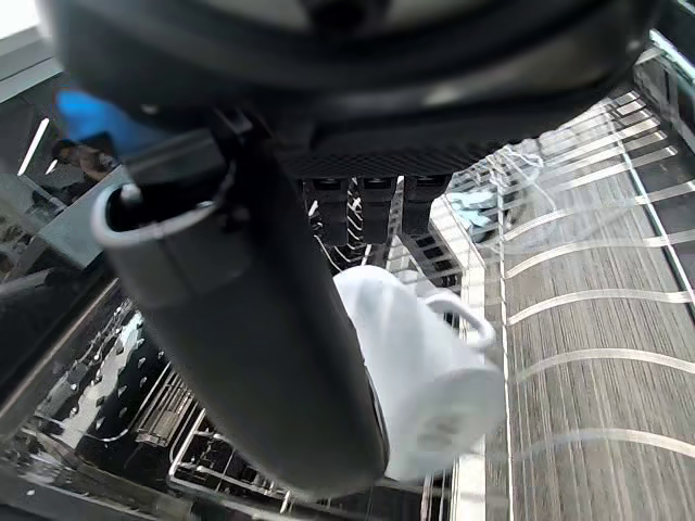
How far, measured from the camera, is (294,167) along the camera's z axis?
0.236 feet

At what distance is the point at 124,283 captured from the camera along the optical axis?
0.05 meters

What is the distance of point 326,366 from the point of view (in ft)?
0.22

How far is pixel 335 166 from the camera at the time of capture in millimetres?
76

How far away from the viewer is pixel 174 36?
0.136ft

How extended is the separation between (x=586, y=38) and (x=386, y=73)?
0.093ft

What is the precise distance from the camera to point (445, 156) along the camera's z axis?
0.235 feet

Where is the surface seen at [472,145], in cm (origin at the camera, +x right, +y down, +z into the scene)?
(2.4, -2.4, 6.5)

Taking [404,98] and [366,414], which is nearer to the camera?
[404,98]

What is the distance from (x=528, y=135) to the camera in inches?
2.40

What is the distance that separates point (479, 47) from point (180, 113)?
0.04 metres

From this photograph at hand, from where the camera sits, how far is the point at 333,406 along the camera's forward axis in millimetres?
71

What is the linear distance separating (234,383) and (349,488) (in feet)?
0.15

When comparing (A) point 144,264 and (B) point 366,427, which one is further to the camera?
(B) point 366,427

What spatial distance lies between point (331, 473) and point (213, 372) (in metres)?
0.04

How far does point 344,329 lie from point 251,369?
2.1 cm

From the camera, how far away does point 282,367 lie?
0.202 ft

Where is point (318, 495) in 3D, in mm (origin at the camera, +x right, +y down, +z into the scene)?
(-8, 59, 84)

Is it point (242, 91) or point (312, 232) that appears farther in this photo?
point (312, 232)

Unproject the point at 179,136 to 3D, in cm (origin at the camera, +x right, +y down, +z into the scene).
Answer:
(-2.6, -2.0, 5.0)

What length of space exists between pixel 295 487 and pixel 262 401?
33mm
